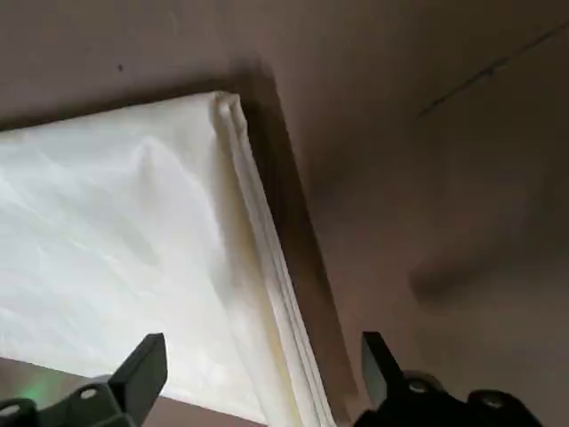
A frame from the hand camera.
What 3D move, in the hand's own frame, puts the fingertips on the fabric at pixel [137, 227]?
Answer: left 6.7 cm, up 4.6 cm, forward 2.4 cm
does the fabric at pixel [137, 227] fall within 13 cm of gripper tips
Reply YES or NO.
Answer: YES
